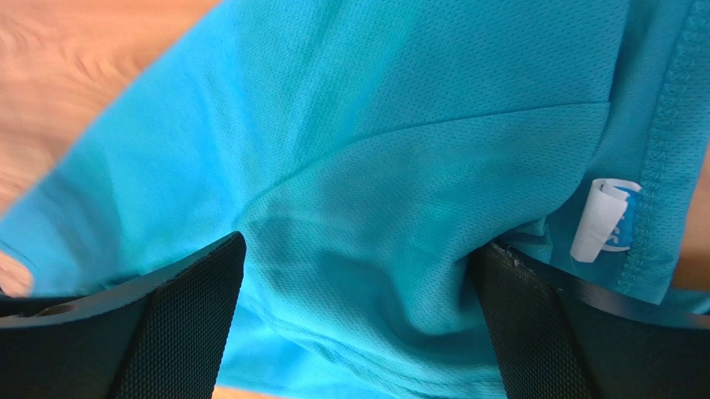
Input: Which lateral direction should the end effector move to line up with the small white tag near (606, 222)?
Output: Right
Input: In terms of the image's left and right, which way does the cloth near (375, 121) go to reach the small white tag?
Output: Right
Input: Ignoring left and right, is the cloth near (375, 121) up or down from the small white tag in the picture?
Output: Up
